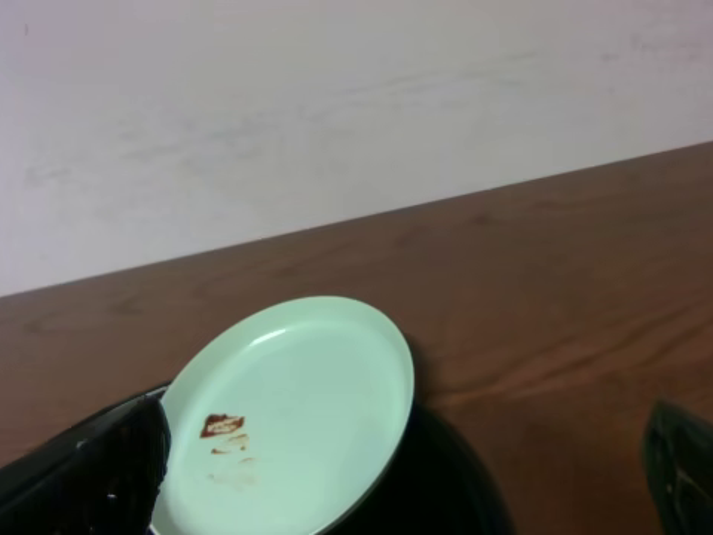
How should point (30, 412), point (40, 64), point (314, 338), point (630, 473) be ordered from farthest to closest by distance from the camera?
point (40, 64)
point (30, 412)
point (314, 338)
point (630, 473)

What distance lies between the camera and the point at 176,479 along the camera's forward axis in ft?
1.016

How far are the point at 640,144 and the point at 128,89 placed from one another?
0.602 metres

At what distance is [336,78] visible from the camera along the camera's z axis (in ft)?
1.753

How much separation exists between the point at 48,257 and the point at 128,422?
26.42 inches

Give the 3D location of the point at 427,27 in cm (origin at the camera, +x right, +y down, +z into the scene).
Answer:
(7.6, -25.6, 50.7)

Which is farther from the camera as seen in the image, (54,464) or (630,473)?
(630,473)

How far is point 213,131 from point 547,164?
401 millimetres

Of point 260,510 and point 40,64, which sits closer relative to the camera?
point 260,510

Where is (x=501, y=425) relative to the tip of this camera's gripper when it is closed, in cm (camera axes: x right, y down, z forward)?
(8.2, 6.4, 19.9)

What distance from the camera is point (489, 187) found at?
1.949ft

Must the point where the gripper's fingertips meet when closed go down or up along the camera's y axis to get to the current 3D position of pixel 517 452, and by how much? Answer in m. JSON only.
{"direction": "down", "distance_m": 0.074}

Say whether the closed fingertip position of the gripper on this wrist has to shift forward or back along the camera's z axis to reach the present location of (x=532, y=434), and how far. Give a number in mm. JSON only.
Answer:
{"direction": "forward", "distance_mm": 187}

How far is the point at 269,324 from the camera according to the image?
1.205ft

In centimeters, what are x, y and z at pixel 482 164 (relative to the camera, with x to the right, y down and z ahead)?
(15.4, -12.6, 57.8)

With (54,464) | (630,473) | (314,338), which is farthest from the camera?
(314,338)

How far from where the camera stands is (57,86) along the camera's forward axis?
55.0 centimetres

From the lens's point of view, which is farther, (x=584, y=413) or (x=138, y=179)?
(x=138, y=179)

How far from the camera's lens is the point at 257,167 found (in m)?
0.586

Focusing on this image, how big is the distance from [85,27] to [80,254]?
277mm

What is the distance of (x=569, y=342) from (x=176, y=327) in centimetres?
36.9

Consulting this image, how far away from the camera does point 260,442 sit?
31.3cm

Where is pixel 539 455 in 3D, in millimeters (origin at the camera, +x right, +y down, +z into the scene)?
(106, 108, 269)

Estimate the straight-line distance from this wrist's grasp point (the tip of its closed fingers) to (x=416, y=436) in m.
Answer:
0.215

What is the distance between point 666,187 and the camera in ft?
1.625

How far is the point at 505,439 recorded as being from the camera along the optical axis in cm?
28.5

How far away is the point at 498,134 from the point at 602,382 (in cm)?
34.9
